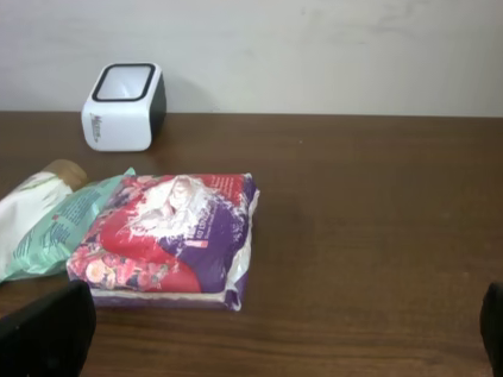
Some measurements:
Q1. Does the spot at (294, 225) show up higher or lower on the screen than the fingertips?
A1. Higher

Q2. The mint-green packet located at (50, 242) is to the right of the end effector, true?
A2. No

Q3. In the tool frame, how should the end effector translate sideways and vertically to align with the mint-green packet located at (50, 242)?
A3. Left by 18 cm, down by 11 cm

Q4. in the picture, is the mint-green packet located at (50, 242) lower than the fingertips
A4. No

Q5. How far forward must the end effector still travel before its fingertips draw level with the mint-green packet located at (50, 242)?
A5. 17 cm

